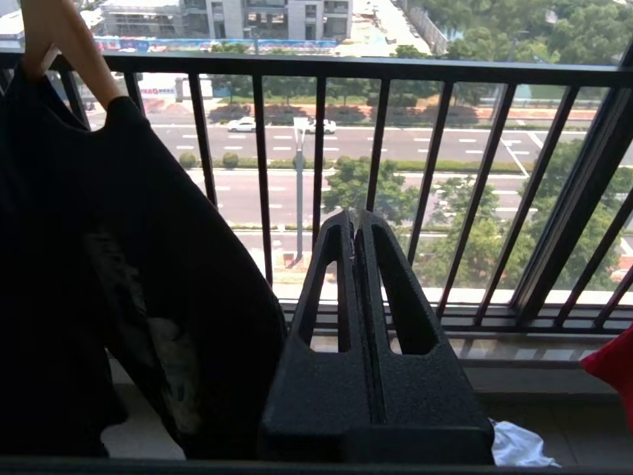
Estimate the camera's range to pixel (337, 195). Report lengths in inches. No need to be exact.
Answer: 47 inches or so.
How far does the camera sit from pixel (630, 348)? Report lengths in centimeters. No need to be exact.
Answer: Roughly 67 centimeters.
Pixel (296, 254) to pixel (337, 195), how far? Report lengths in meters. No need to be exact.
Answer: That's roughly 0.25 meters.
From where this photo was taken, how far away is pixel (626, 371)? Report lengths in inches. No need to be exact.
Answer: Approximately 27 inches.
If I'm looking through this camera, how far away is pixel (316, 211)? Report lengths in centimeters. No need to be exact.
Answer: 121 centimeters or so.
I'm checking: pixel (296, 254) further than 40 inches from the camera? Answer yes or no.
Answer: yes
